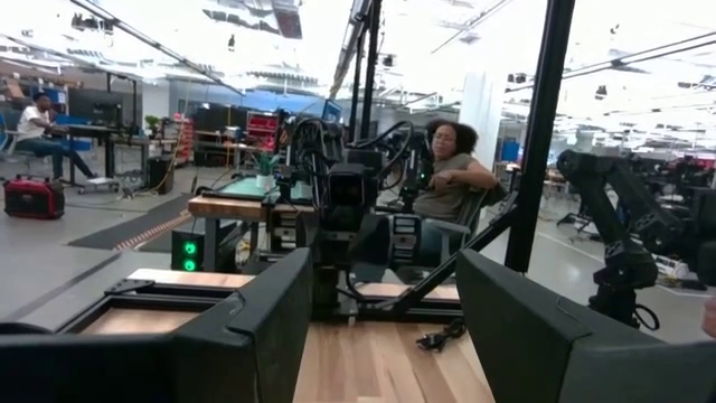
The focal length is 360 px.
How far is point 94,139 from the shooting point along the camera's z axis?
5.018 metres

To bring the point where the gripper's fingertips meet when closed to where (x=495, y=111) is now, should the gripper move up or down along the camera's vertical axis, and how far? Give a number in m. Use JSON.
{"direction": "up", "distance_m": 1.128}

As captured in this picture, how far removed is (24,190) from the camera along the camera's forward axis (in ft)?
11.532

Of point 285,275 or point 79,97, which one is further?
point 79,97

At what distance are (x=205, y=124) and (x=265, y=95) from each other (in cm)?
99.7

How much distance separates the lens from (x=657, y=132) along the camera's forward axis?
448.8 centimetres

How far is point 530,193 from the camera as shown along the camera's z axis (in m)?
0.653

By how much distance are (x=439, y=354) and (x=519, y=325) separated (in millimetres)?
561

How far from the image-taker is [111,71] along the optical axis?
517.4cm

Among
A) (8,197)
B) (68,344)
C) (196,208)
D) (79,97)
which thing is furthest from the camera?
(79,97)

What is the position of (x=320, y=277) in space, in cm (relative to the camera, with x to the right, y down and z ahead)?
(-7.0, 12.8, 63.9)

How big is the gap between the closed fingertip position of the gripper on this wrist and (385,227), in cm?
33.7

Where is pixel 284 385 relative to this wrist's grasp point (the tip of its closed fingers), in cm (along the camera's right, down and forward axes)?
(-2.7, 2.1, -3.0)

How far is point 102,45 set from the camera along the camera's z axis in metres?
5.048

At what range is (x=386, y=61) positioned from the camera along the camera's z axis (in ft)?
16.027

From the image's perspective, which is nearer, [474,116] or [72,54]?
[474,116]

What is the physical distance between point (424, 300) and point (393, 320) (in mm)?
89

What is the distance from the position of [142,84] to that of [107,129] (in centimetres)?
82.3

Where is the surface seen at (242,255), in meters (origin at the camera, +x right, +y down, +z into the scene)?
(-0.783, 0.341, 2.396)

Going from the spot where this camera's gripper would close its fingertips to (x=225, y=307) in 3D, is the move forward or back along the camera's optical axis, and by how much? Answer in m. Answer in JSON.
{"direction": "back", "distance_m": 0.040}

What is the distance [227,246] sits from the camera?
2.046 meters

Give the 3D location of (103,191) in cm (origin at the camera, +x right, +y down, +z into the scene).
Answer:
(-356.7, -17.0, 497.8)

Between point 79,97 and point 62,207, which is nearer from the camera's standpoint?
point 62,207

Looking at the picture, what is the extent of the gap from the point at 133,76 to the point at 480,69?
4.818 m

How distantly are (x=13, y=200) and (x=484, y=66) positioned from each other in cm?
520.5

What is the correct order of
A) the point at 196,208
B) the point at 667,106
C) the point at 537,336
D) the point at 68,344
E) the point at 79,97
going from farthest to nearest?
the point at 79,97, the point at 667,106, the point at 196,208, the point at 537,336, the point at 68,344

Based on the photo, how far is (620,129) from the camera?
4.586 metres
